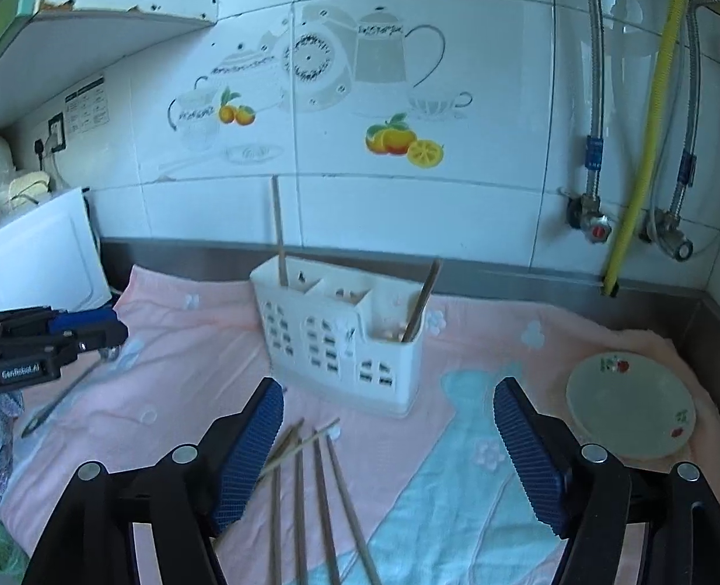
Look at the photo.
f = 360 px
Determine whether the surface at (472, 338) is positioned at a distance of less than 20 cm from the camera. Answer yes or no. No
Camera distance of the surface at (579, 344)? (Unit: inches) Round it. The distance between the lens and the surface at (579, 344) is 17 in.
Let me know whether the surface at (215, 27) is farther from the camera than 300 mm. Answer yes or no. Yes
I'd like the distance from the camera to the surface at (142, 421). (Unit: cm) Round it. Looking through the camera, the surface at (142, 421) is about 37 cm away.
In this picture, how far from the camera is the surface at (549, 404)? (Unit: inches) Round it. In this image, the depth of the surface at (549, 404) is roughly 15 in.
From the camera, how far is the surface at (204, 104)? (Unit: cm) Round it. Along the camera's viewing axis, the surface at (204, 104) is 45 cm out.
